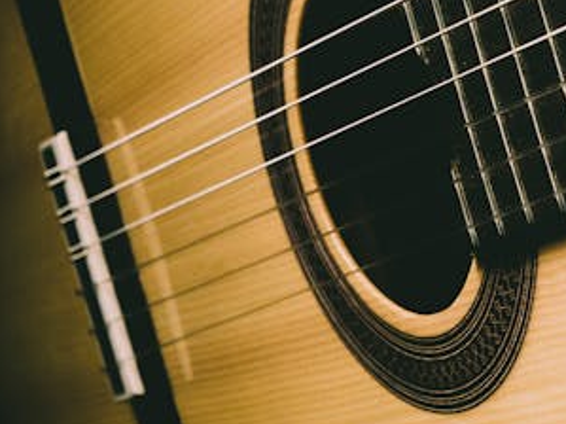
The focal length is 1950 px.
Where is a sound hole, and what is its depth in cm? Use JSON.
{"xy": [381, 148], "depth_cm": 51.3}
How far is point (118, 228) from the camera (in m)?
0.52
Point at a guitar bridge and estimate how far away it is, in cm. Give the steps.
Pixel: (91, 265)
Edge pixels: (52, 137), (131, 396)
Span in pixels = sqrt((131 - 52)^2 + (396 - 137)^2) = 271 px
Actual span ≈ 7.3 cm
Depth = focal length * actual span / span in pixels = 1950 * 7.3 / 271 = 52.5 cm
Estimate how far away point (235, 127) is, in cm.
48.9
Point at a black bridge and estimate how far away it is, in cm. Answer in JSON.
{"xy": [120, 267], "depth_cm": 52.2}
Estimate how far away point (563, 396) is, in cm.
42.1
